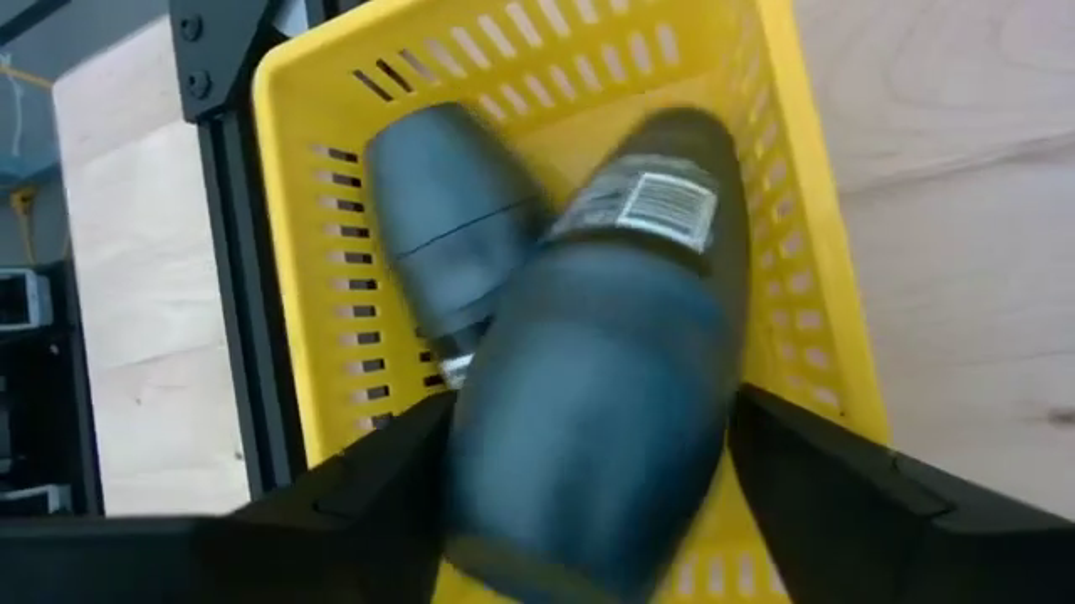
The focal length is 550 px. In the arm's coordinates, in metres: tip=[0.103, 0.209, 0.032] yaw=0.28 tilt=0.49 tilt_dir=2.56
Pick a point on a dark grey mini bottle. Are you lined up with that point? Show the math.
Dark grey mini bottle: at (587, 386)
Going straight down, the gripper lands at: (592, 402)
Gap right in the picture ≈ 0.008 m
Gap up in the picture ≈ 0.007 m
Picture right, in the arm's axes = (cos(yaw), sin(yaw)) = (cos(0.28), sin(0.28)) = (0.961, 0.276)
Picture up, in the arm's axes = (-sin(yaw), cos(yaw)) = (-0.276, 0.961)
Move = gap right * picture right + gap up * picture up = 0.008 * (0.961, 0.276) + 0.007 * (-0.276, 0.961) = (0.006, 0.009) m
Target = tip + move = (0.103, 0.209) + (0.006, 0.009) = (0.109, 0.218) m
Distance to move = sqrt(0.006^2 + 0.009^2) = 0.011 m
Lined up (within 0.02 m)? 0.011 < 0.02, so yes
